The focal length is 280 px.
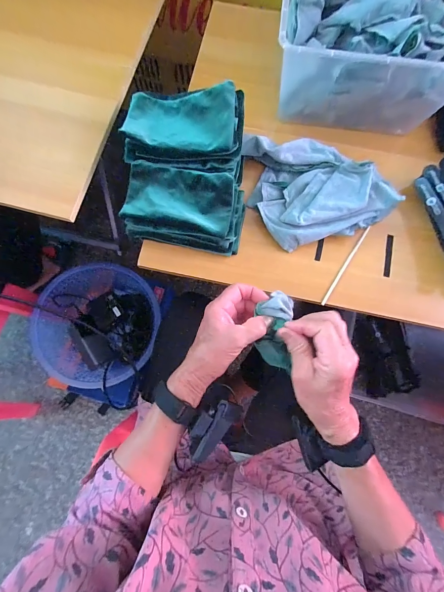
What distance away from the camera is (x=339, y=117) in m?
0.49

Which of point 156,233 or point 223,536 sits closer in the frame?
point 223,536

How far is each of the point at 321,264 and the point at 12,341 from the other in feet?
3.15

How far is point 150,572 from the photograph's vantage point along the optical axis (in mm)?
232

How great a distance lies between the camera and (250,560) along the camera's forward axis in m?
0.26

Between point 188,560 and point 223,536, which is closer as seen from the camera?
point 188,560

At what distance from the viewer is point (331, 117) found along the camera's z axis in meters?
0.49

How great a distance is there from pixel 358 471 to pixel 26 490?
100.1 centimetres

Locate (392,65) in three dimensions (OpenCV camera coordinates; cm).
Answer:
(23.8, -32.2, 39.6)

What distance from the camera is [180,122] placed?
16.43 inches

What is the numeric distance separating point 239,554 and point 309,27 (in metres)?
0.72

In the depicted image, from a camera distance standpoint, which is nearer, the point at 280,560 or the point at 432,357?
the point at 280,560

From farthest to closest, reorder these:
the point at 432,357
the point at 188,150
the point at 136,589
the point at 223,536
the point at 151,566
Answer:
the point at 432,357
the point at 188,150
the point at 223,536
the point at 151,566
the point at 136,589

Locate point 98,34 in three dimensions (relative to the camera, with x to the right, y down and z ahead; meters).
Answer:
(-0.324, -0.689, 0.747)

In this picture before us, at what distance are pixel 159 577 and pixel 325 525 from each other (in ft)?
0.89

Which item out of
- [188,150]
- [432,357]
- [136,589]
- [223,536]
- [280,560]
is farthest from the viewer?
[432,357]

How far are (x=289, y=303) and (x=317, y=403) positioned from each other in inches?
4.67

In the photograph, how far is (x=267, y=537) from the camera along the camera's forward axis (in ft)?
0.93

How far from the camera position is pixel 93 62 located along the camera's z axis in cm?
78.3

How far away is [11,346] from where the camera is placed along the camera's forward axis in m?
0.91

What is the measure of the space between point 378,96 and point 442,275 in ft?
1.03

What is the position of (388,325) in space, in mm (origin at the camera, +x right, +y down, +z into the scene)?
(475, 84, 809)

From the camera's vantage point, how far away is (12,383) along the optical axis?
898mm
